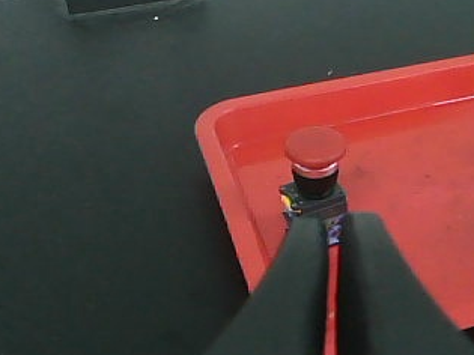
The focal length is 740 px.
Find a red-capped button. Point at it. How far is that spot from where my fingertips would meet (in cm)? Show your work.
Where the fingertips would meet: at (339, 267), depth: about 12.0 cm
Red-capped button: at (315, 146), depth: about 45.5 cm
Forward = object depth - fingertip depth = 45.5 - 12.0 = 33.5 cm
Right of the fingertips: about -1.4 cm
Down from the fingertips: about 1.0 cm
Total distance = sqrt(forward^2 + right^2 + down^2) = sqrt(33.5^2 + (-1.4)^2 + 1.0^2) = 33.5 cm
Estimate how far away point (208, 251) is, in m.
0.487
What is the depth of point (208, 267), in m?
0.475
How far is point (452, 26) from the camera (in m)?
0.777
